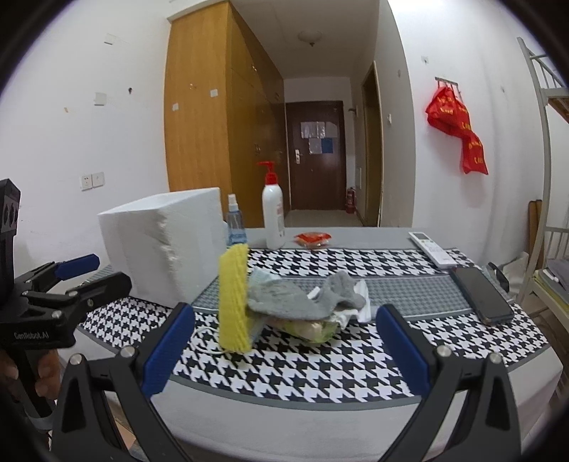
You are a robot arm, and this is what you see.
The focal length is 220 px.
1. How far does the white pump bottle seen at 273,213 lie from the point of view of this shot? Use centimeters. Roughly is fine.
47
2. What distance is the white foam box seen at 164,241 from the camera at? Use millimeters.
260
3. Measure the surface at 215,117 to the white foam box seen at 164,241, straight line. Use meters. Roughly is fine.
1.46
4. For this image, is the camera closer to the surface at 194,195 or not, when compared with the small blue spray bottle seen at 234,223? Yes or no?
Yes
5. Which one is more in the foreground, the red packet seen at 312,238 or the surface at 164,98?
red packet seen at 312,238
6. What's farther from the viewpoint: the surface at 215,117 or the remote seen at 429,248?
surface at 215,117
